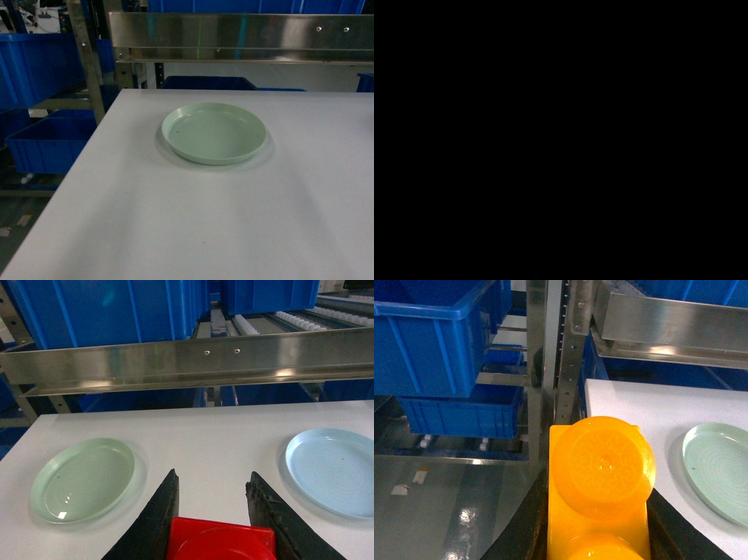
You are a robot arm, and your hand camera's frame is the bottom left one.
I'd like the distance from the camera to the round pale blue plastic plate at (334, 469). Measure in cm. A rough figure will do. Digits only. Answer: 40
I'd like the distance from the camera to point (31, 397). Measure in cm. A rough figure will do. Digits only. Answer: 64
I'd like the distance from the camera to point (156, 502). Measure in cm. A rough figure will do. Digits only. Answer: 8
I'd like the distance from the camera to point (64, 494). Measure in cm. A rough figure will do. Digits only. Answer: 41
I'd like the distance from the camera to the bright red plastic brick at (222, 542). Measure in cm. A rough figure will do. Digits only. Answer: 6
